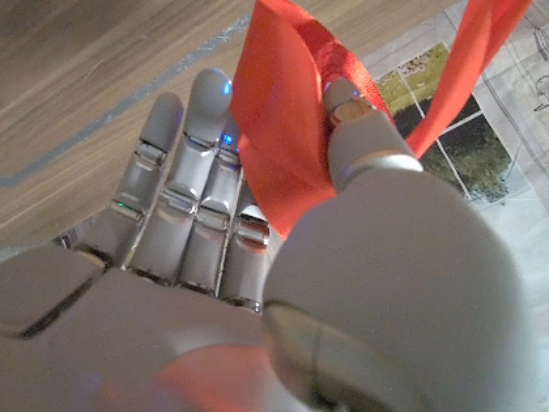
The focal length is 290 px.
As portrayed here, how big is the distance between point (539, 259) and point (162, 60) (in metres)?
0.60

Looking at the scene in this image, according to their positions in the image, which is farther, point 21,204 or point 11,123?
point 21,204

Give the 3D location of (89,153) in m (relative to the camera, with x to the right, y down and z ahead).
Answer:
(-0.253, -0.067, 0.363)

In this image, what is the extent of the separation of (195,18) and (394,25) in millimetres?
359

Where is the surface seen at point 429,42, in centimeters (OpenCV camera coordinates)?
(25.0, -25.1, 55.1)

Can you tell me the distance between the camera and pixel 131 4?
0.719 feet

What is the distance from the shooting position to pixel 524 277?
0.52 meters

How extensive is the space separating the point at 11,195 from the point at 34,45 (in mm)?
255

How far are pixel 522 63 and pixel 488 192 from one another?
193 millimetres

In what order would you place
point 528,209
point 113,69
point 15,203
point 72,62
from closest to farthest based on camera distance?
point 72,62
point 113,69
point 15,203
point 528,209

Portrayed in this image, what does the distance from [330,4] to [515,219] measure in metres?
0.42

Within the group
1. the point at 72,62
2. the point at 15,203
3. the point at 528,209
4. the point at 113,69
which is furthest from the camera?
the point at 528,209

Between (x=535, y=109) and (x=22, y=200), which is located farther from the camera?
(x=535, y=109)

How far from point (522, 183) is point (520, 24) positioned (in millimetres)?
233

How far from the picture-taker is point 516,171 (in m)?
0.53

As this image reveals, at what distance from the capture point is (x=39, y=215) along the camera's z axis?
0.44 m

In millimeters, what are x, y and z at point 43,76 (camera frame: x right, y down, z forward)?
(-200, -105, 226)

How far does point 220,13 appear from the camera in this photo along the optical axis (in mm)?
281

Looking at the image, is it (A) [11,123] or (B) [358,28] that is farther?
(B) [358,28]

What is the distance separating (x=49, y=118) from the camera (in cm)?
26.9

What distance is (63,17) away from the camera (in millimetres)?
196

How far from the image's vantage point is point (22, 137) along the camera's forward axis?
0.27 m

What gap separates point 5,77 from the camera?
0.677ft
